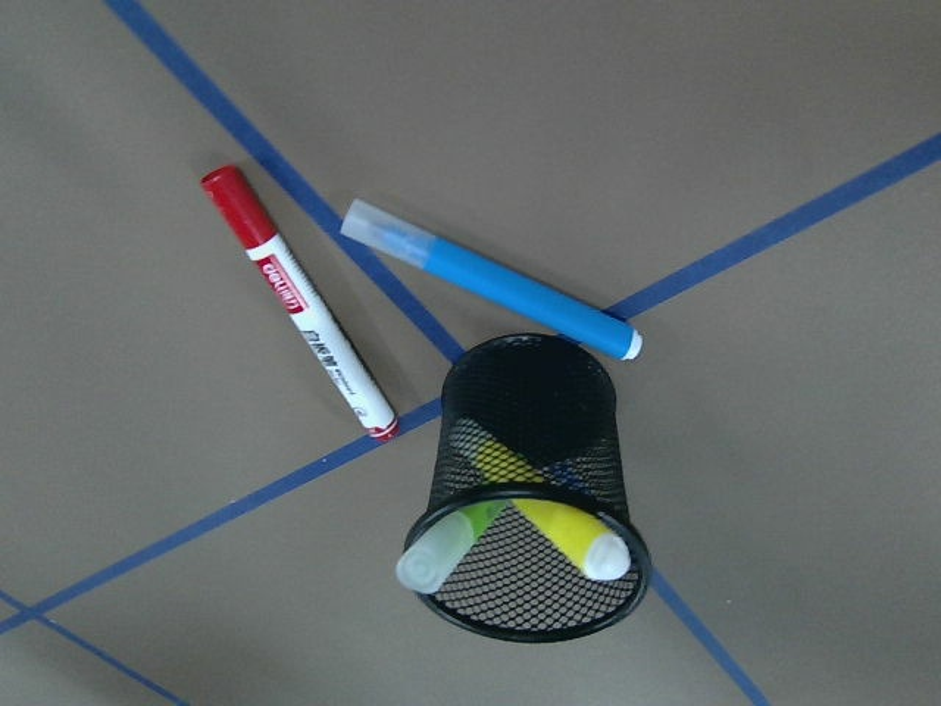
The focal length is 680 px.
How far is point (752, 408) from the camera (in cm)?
31.4
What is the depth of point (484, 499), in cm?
23.2
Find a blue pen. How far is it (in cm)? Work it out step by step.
Position in the image: (377, 228)
Edges: (346, 215), (638, 349)
Apparent size = √((638 - 346)² + (349 - 215)²) = 321 px
True size ≈ 13.2 cm
Depth = focal length · true size / apparent size = 680 · 13.2 / 321 = 28.0 cm
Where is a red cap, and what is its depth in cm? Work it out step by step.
Position in the image: (227, 187)
Edges: (223, 216), (255, 195)
Apparent size = √((255 - 223)² + (216 - 195)²) = 38 px
True size ≈ 1.5 cm
Depth = focal length · true size / apparent size = 680 · 1.5 / 38 = 26.8 cm
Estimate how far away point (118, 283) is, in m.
0.304
